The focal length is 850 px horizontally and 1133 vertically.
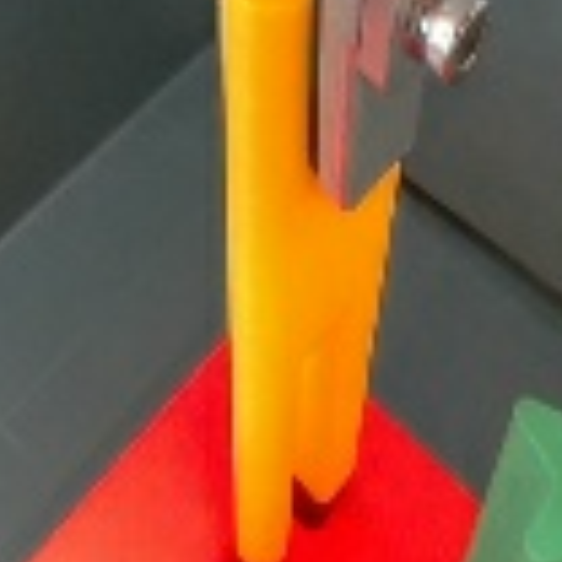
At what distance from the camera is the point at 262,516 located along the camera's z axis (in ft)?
0.695

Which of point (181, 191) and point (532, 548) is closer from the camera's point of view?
point (532, 548)

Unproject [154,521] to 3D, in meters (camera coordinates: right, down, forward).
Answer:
(-0.037, 0.053, 0.246)

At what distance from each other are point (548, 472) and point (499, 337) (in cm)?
20.4

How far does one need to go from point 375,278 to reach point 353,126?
61 mm

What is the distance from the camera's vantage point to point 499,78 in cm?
35.3

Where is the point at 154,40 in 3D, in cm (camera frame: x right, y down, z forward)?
(-6.0, -8.5, 39.6)

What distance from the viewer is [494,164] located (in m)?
0.356

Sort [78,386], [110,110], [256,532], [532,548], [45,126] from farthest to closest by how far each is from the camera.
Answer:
1. [110,110]
2. [45,126]
3. [78,386]
4. [256,532]
5. [532,548]

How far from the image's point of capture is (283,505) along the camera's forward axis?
211mm

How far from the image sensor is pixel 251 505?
8.25 inches

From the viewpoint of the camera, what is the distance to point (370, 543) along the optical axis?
24.5 centimetres

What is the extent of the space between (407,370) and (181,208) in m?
0.113

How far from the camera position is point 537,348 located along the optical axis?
1.113 ft

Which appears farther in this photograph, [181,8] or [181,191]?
[181,8]

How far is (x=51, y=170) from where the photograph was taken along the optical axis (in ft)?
1.218

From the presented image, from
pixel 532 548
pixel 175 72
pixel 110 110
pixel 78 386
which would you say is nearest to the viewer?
pixel 532 548

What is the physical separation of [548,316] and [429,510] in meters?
0.124

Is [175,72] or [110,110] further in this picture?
[175,72]

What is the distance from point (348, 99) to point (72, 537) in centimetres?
15.5

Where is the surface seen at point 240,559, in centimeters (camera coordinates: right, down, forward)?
(-1.2, 5.9, 24.0)

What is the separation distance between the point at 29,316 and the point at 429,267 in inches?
6.54

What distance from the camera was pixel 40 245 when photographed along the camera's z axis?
0.359 metres
